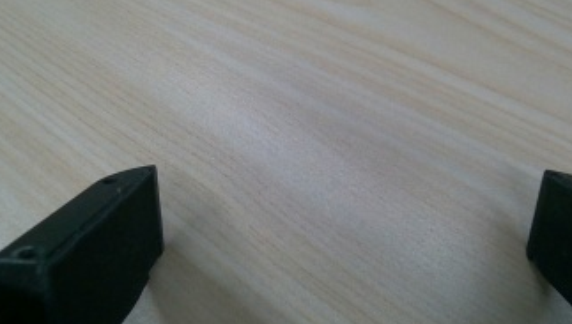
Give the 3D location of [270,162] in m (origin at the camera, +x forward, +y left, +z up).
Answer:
(0.110, 0.004, 0.000)

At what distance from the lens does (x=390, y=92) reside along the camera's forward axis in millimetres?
119

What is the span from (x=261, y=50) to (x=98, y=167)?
6.2 cm

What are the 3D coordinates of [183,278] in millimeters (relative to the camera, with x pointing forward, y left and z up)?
(98, 25, -29)

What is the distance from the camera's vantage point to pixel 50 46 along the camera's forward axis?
0.436ft

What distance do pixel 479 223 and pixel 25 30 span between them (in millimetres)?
159

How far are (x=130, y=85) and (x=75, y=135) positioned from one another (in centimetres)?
2.2

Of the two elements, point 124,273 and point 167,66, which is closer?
point 124,273

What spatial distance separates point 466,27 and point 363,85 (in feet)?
0.15

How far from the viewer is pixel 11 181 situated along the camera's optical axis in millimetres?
112

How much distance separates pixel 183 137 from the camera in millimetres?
115

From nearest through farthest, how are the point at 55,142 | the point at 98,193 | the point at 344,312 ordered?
1. the point at 98,193
2. the point at 344,312
3. the point at 55,142

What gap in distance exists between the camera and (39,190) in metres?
0.11

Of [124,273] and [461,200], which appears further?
[461,200]

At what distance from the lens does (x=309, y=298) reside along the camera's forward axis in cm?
9.4

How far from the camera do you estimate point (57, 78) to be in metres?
0.13

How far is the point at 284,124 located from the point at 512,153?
0.07 meters

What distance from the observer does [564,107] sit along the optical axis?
11.4 cm

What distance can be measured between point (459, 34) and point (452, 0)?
16mm

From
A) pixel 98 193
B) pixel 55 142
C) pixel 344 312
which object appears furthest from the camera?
pixel 55 142

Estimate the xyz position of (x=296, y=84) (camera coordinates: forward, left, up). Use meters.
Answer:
(0.122, -0.003, 0.025)

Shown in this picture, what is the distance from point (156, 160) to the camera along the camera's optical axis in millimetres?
112

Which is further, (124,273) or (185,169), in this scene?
(185,169)
